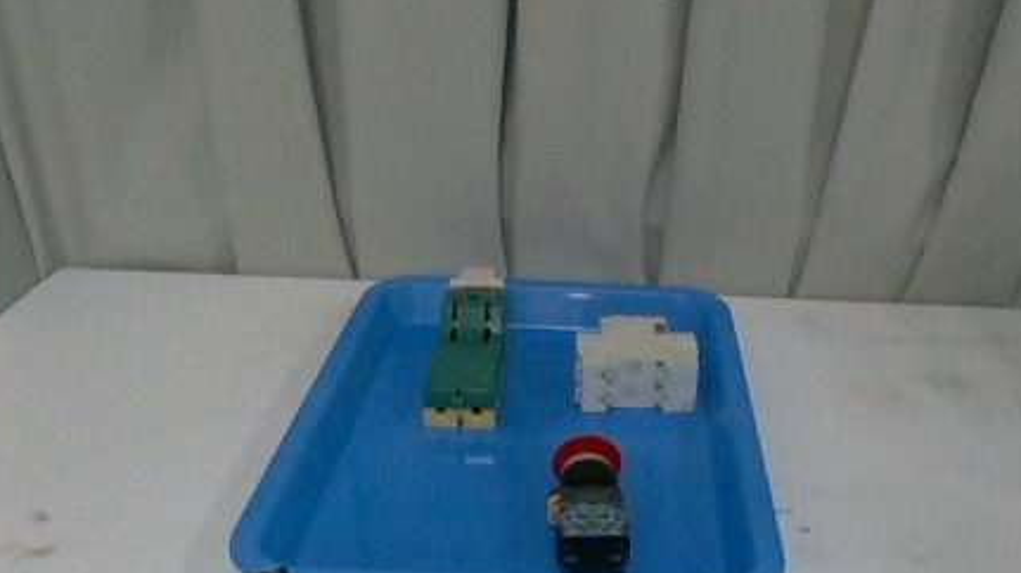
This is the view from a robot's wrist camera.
Along the horizontal axis of the image, is the white blocky component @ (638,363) left or right of the green terminal block @ (465,375)?
Right.
Which horizontal direction in the frame leads the white blocky component to the blue tray @ (384,510)?
Left.
Is the green terminal block @ (465,375) over 89 mm across?
No.
Taking the blue tray @ (384,510) as the starting point, is the white blocky component up or down in the frame?
Up.
Is the white blocky component too wide to fit in the gripper, which opens to 200 mm?
No.
With respect to the picture, does the green terminal block @ (465,375) head down or up to reach the blue tray @ (384,510)?
Down.
